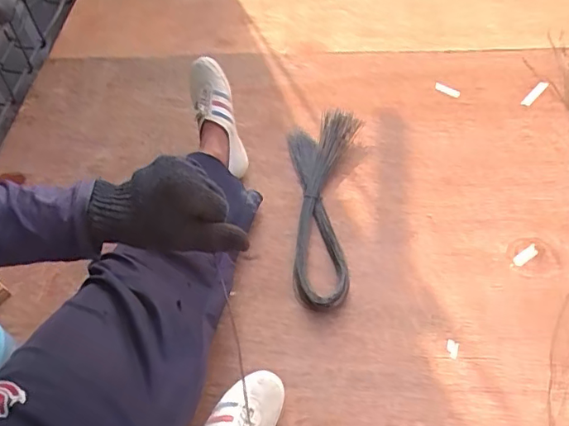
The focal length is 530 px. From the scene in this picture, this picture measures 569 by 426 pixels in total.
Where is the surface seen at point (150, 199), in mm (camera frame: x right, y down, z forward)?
(-122, -12, 479)

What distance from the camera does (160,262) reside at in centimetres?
76.6

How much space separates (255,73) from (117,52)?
58.2 centimetres

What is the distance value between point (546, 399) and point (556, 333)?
11.8cm

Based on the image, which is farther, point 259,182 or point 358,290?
point 259,182

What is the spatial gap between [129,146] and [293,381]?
2.346 feet

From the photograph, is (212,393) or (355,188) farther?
(355,188)

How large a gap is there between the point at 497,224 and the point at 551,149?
273mm

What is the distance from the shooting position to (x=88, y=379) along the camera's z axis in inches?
22.06

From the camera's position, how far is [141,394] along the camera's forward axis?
1.891ft

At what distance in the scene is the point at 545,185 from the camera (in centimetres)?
105.7

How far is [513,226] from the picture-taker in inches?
39.05

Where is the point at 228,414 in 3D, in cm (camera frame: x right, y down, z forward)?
(-7.8, 28.2, 73.4)

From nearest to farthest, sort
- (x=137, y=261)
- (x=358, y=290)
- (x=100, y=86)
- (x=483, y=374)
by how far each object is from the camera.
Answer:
(x=137, y=261)
(x=483, y=374)
(x=358, y=290)
(x=100, y=86)

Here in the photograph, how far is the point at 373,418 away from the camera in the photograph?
2.582 ft

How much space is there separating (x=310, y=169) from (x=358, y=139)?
4.93 inches

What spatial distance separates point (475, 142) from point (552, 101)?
271mm

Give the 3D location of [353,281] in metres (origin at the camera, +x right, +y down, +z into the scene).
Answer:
(0.125, 0.125, 0.949)

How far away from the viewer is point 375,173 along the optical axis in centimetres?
110.0

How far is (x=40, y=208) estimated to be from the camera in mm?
471

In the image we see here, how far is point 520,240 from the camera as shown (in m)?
0.975

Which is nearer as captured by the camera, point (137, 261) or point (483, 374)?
point (137, 261)

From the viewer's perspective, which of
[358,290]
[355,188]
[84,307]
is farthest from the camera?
[355,188]
